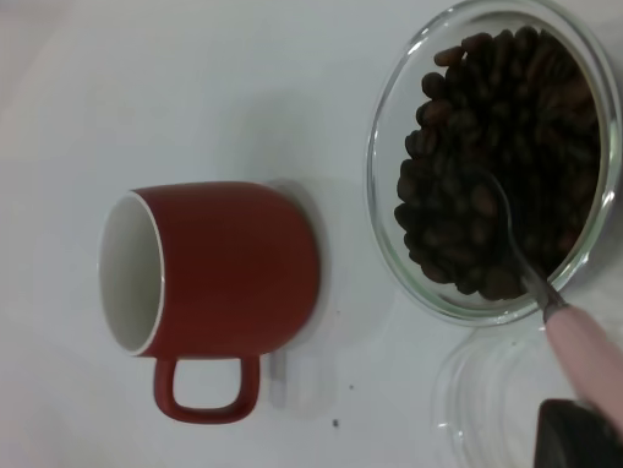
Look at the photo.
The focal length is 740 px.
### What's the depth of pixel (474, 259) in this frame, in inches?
Pixel (474, 259) sits about 8.2 in away.

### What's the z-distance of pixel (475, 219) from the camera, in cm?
Depth: 21.1 cm.

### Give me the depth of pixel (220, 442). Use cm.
That's 46.8 cm.

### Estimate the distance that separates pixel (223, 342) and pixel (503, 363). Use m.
Close to 0.138 m.

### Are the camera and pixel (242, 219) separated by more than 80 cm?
No

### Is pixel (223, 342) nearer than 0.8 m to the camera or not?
Yes

